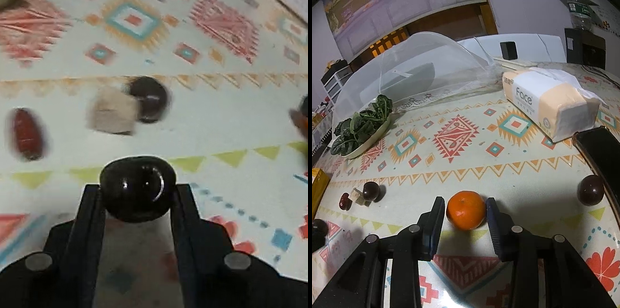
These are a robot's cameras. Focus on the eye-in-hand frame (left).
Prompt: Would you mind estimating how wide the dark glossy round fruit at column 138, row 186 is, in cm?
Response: Something like 2.5 cm.

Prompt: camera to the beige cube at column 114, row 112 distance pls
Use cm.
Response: It's 18.8 cm away.

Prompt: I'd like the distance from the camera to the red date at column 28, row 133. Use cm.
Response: Approximately 18.0 cm.

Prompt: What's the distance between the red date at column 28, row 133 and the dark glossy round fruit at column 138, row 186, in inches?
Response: Estimated: 3.6 in.

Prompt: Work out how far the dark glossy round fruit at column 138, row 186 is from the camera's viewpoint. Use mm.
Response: Depth: 111 mm.

